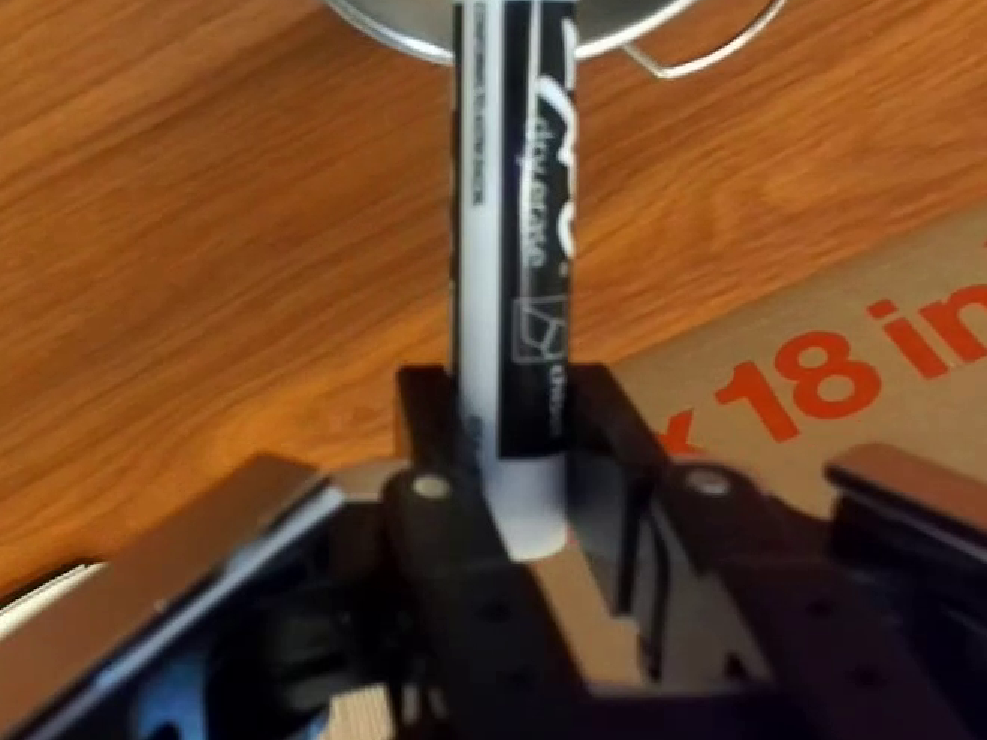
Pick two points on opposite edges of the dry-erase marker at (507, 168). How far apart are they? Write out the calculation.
Real size: about 1.7 cm
Edges: (456, 168), (576, 168)
Apparent size = 576 - 456 = 120 px
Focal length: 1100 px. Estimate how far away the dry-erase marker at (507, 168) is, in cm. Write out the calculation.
Depth = focal length * real size / apparent size = 1100 * 1.7 / 120 = 15.6 cm
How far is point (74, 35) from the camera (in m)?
0.25
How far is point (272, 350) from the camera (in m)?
0.32
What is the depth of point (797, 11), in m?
0.27
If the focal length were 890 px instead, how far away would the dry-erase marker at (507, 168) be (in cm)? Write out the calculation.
Depth = focal length * real size / apparent size = 890 * 1.7 / 120 = 12.6 cm
